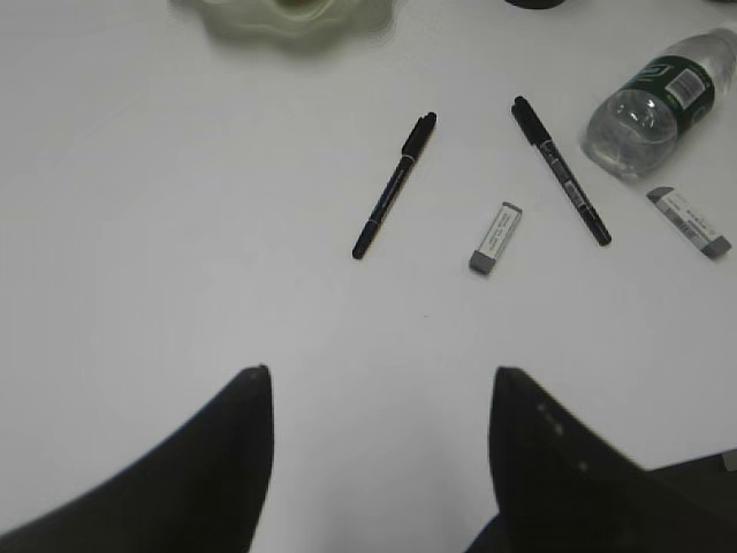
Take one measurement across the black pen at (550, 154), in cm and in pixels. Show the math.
Actual span: about 13.6 cm
Opposite edges: (514, 100), (609, 242)
Span in pixels = sqrt((609 - 514)^2 + (242 - 100)^2) = 171 px
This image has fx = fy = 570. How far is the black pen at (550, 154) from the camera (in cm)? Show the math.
Distance = focal length * actual span / span in pixels = 570 * 13.6 / 171 = 45.3 cm
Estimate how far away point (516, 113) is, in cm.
45.2
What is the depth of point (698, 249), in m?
0.405
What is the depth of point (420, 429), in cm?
33.2
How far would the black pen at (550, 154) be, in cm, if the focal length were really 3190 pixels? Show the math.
Distance = focal length * actual span / span in pixels = 3190 * 13.6 / 171 = 253.7 cm
